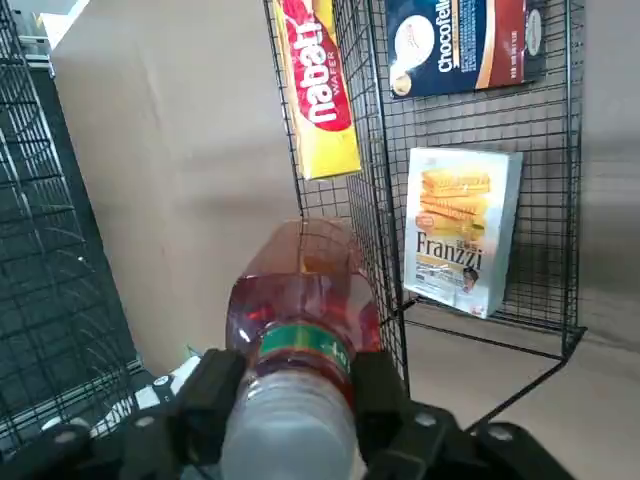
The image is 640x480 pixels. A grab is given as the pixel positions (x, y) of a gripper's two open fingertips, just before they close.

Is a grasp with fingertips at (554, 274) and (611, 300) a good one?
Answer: No

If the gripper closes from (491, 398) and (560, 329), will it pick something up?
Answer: Yes

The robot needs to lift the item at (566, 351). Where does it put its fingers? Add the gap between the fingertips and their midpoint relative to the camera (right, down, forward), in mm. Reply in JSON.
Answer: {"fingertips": [[486, 372], [543, 410]], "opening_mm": 45, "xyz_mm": [146, 113, 294]}

